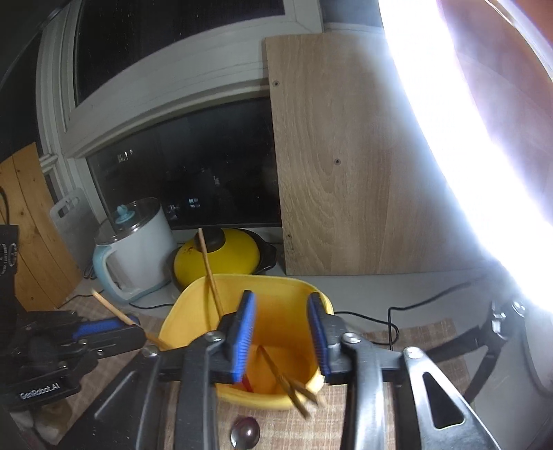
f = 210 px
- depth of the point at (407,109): 22 cm
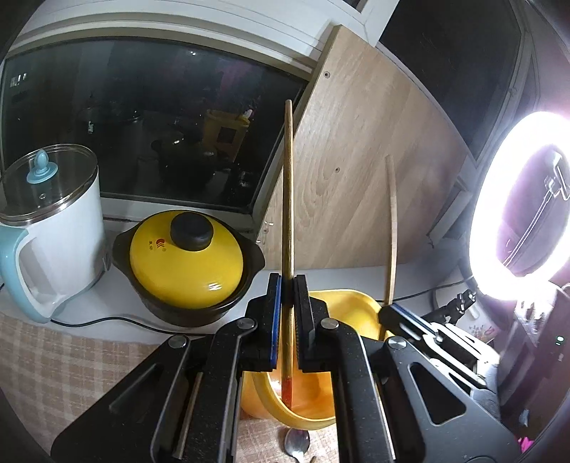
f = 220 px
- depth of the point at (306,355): 7 cm
